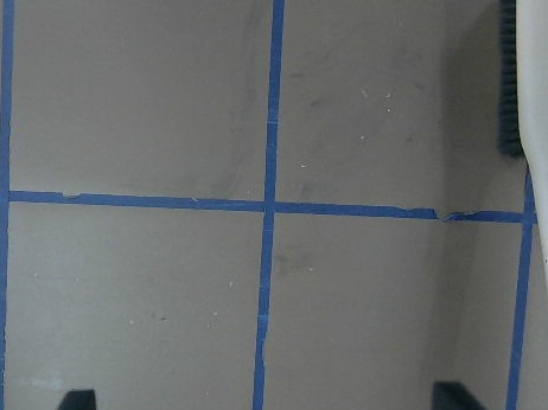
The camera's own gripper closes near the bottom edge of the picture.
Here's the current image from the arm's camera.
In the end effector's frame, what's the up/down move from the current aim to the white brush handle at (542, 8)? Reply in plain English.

182 millimetres up in the wrist view.

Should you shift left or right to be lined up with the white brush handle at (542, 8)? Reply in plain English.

right

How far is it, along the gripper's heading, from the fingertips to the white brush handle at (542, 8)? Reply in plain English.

Roughly 305 millimetres ahead of the tips.

